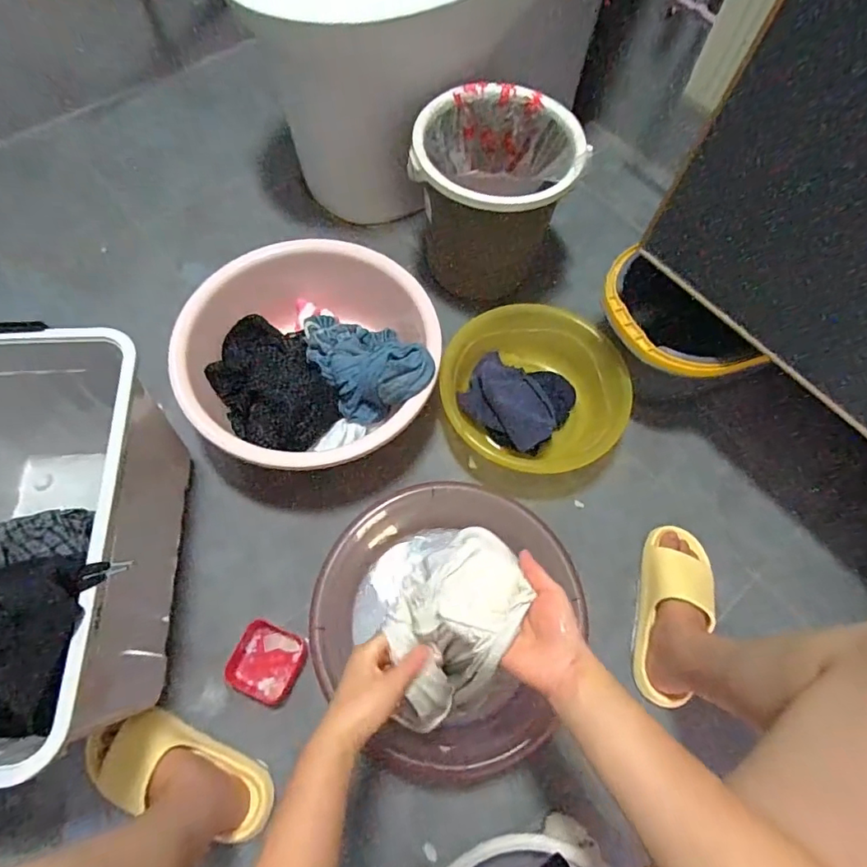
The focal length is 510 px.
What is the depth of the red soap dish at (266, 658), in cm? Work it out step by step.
Endpoints: (283, 629), (248, 698)
True size ≈ 10.9 cm
Size in pixels = √((283 − 248)² + (698 − 629)²) = 77 px
Distance from the camera = focal length × true size / size in pixels = 510 × 10.9 / 77 = 72.2 cm
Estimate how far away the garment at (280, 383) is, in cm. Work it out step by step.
Endpoints: (237, 321), (307, 450)
True size ≈ 23.0 cm
Size in pixels = √((307 − 237)² + (450 − 321)²) = 147 px
Distance from the camera = focal length × true size / size in pixels = 510 × 23.0 / 147 = 79.8 cm
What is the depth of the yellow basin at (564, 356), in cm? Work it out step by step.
Endpoints: (439, 389), (633, 389)
True size ≈ 32.4 cm
Size in pixels = 633 − 439 = 194 px
Distance from the camera = focal length × true size / size in pixels = 510 × 32.4 / 194 = 85.2 cm
